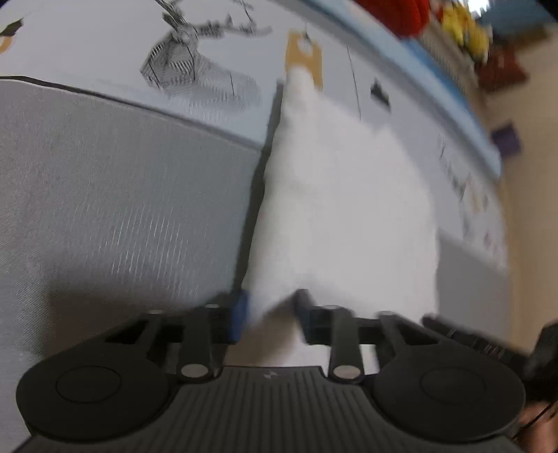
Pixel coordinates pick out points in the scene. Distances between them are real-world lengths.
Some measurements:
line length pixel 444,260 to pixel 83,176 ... 50cm
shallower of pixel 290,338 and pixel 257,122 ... pixel 290,338
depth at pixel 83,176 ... 15cm
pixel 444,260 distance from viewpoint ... 38cm
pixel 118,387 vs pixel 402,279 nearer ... pixel 118,387
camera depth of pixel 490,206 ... 72cm
